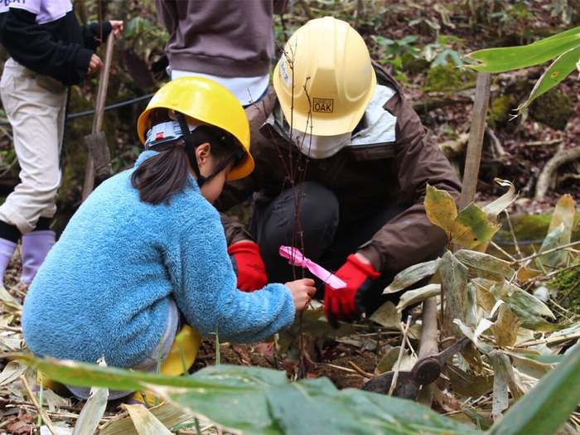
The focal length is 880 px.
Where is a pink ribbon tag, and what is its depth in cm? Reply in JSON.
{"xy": [311, 267], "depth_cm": 201.9}
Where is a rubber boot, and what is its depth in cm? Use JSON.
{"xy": [172, 363], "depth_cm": 198.9}
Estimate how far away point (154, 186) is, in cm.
185.0
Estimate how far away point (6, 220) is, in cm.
275.0
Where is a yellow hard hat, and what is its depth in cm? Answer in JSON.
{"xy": [205, 112], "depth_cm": 196.7}
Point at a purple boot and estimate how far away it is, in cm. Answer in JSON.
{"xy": [35, 252], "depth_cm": 292.3}
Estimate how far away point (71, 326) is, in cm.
181.4
